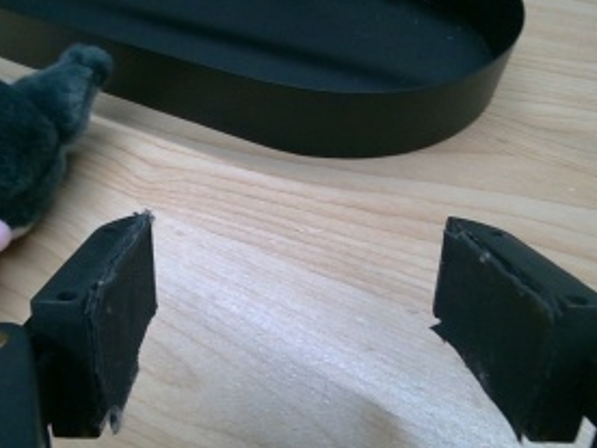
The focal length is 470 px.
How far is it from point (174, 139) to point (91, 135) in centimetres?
3.5

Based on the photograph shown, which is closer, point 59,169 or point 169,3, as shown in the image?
point 59,169

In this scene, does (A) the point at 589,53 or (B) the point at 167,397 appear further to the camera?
(A) the point at 589,53

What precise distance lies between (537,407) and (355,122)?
0.119 meters

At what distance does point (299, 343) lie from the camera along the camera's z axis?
0.439 ft

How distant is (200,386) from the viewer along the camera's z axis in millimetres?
124

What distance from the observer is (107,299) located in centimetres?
6.9

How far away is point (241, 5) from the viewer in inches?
10.21

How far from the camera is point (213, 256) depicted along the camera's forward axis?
0.152m

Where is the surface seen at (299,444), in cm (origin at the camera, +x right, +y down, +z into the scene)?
(0.0, 5.5, 11.6)

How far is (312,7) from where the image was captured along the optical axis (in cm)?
26.0

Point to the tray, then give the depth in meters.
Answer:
[286,111], 0.172 meters

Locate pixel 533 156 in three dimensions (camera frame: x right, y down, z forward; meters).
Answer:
(0.090, -0.026, 0.191)

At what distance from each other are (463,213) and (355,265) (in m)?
0.046

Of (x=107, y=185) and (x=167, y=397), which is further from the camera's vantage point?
(x=107, y=185)

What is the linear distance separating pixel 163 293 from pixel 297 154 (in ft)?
0.253

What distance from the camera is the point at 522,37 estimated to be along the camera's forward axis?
9.91 inches

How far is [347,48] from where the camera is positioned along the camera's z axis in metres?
0.235
